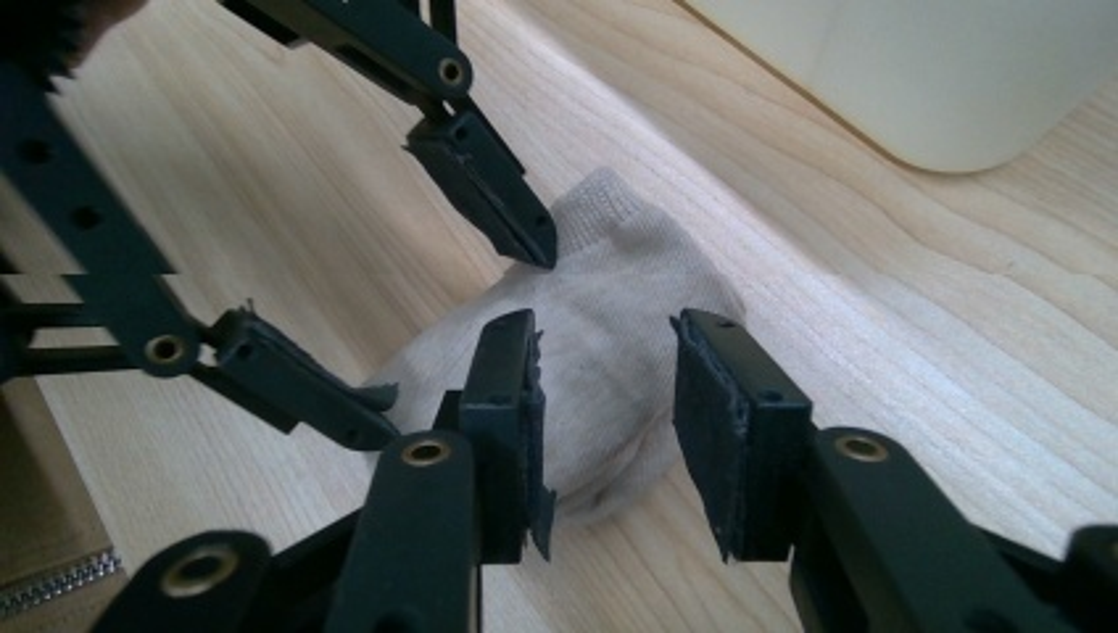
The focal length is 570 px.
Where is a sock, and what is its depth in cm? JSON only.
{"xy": [634, 272], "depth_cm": 11.6}
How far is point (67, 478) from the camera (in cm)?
16.6
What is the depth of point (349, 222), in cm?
18.5
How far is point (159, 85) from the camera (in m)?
0.22
